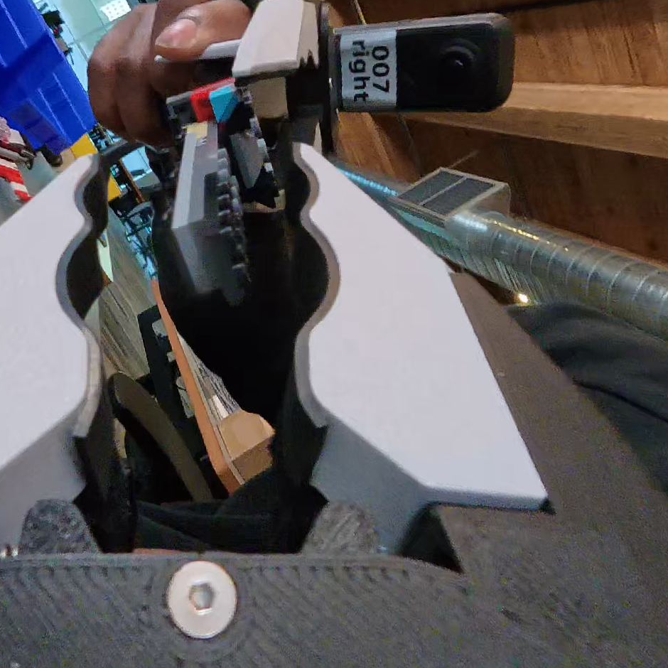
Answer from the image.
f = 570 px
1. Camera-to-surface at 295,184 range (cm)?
~12.2 cm.
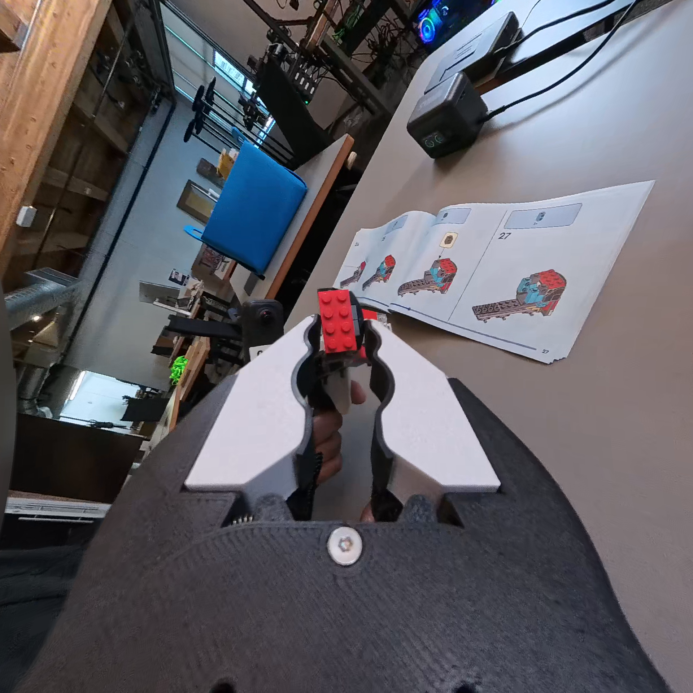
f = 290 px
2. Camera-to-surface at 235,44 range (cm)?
~371.8 cm.
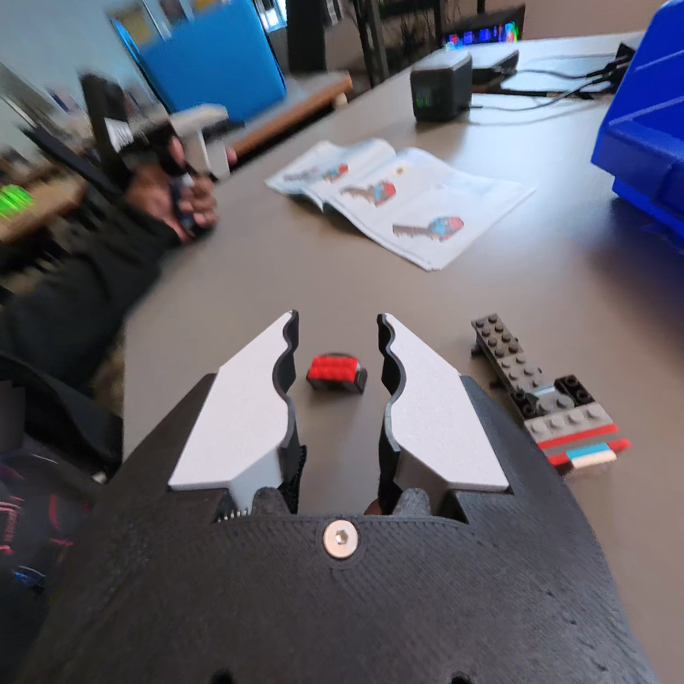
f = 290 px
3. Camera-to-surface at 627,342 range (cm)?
~16.2 cm.
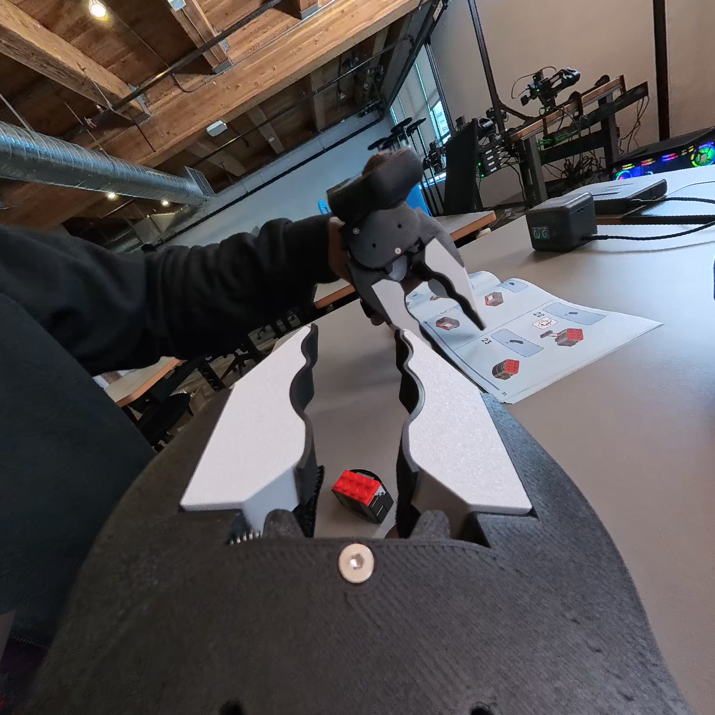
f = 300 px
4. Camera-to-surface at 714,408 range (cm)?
~15.8 cm.
